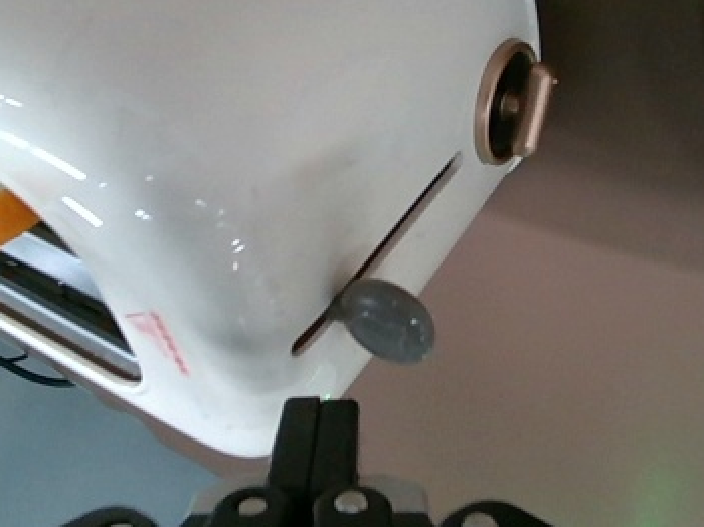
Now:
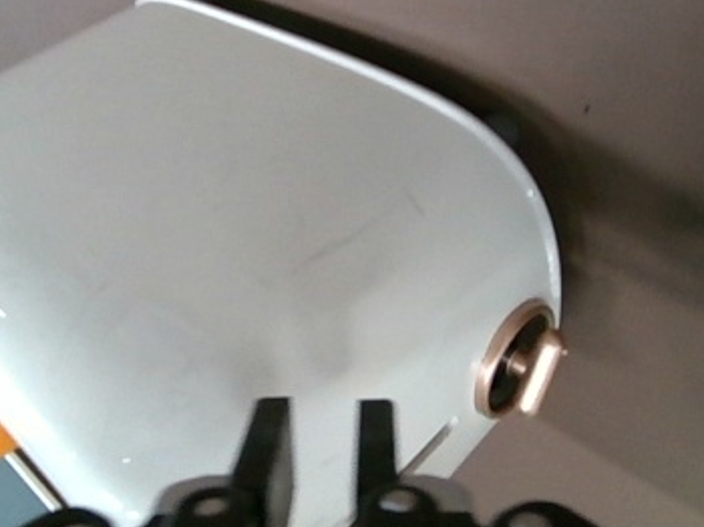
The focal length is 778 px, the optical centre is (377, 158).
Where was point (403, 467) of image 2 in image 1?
[417, 197]
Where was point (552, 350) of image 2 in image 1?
[544, 77]
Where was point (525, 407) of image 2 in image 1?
[528, 146]
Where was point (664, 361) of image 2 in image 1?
[643, 106]
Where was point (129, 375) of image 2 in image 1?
[132, 85]
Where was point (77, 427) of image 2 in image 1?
[83, 142]
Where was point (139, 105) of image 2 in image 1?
out of view
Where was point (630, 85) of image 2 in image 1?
out of view
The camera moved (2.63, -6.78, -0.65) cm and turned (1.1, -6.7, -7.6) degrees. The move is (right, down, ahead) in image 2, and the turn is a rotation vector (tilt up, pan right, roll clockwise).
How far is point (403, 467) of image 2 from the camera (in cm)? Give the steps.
In image 1: (417, 197)
Lens distortion: small
Without the rotation = (417, 197) rotated by (-1.1, 6.7, 7.6) degrees = (502, 224)
Shift in y = 224 − 467 = -243 px
Pixels from centre = 224 − 158 = 66 px
Depth = (focal length × move down − pixels from centre × move ahead) / shift = (778 × (-6.78) − 66 × (-0.65)) / (-243) = (-5274.84 − (-42.9)) / (-243) = -5231.94 / (-243) = 21.5 cm
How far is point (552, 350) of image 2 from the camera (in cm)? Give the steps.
In image 1: (544, 77)
Lens distortion: small
Without the rotation = (544, 77) rotated by (-1.1, 6.7, 7.6) degrees = (650, 119)
Shift in y = 119 − 350 = -231 px
Pixels from centre = 119 − 158 = -39 px
Depth = (focal length × move down − pixels from centre × move ahead) / shift = (778 × (-6.78) − (-39) × (-0.65)) / (-231) = (-5274.84 − 25.35) / (-231) = -5300.19 / (-231) = 22.9 cm
